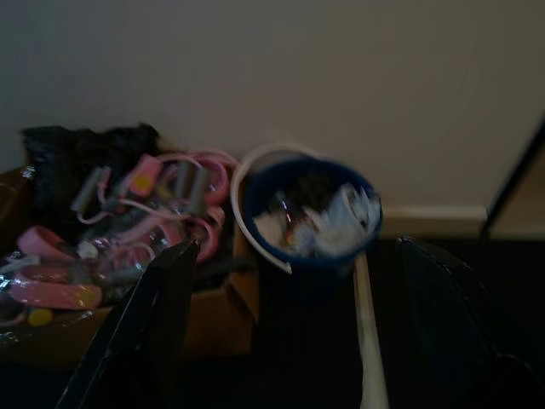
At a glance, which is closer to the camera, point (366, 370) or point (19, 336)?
point (19, 336)

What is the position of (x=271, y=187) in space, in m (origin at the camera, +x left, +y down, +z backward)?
(0.004, -0.032, -0.824)

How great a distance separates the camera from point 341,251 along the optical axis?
692 millimetres

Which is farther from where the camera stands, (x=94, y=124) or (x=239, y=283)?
(x=94, y=124)

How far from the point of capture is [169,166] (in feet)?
2.461

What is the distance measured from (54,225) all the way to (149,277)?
0.807 metres

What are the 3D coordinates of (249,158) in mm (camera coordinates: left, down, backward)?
(53, -94, -777)

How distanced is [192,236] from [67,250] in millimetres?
242

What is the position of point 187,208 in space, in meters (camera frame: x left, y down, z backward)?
(0.166, 0.015, -0.681)

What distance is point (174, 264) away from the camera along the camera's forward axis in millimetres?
90

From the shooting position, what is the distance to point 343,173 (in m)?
0.820

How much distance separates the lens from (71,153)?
0.768m

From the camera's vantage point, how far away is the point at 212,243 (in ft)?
2.255

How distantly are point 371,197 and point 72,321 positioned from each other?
0.624 m

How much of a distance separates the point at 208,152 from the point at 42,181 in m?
0.362

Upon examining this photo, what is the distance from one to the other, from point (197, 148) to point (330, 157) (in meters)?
0.333

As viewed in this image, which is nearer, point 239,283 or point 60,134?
point 239,283

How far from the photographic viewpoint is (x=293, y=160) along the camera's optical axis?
2.686 feet

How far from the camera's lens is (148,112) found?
2.652ft

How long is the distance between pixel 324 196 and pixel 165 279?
727 millimetres

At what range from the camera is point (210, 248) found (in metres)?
0.683
